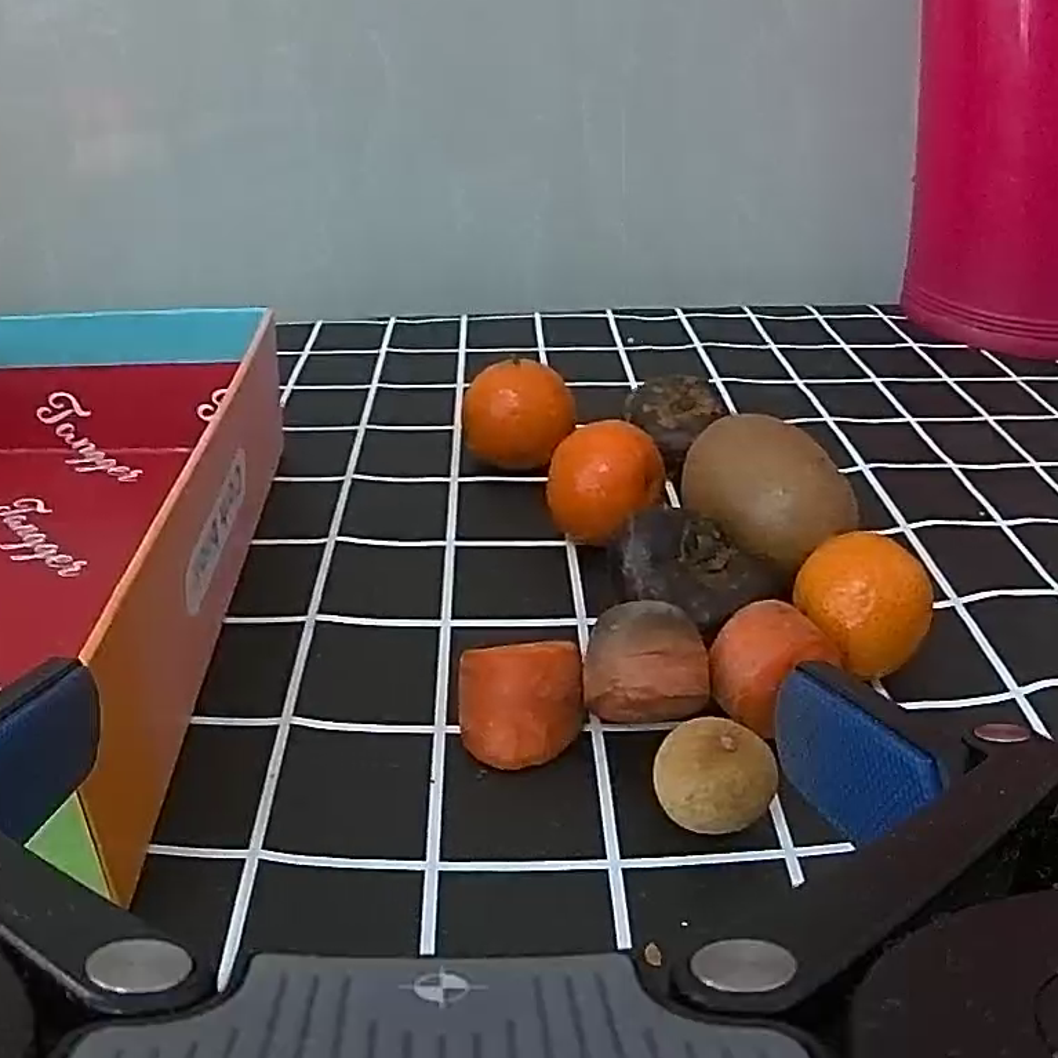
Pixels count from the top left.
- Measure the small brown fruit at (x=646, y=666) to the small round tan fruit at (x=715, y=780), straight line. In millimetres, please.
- The real-world distance between the small brown fruit at (x=646, y=666) and the small round tan fruit at (x=715, y=780) is approximately 35mm.
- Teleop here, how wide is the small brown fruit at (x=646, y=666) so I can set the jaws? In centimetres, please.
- The width of the small brown fruit at (x=646, y=666) is 2.9cm.
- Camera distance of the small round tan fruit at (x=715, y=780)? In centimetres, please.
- The camera is separated from the small round tan fruit at (x=715, y=780) by 20.6cm.
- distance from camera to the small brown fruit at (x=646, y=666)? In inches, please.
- The small brown fruit at (x=646, y=666) appears at a camera distance of 9.2in.
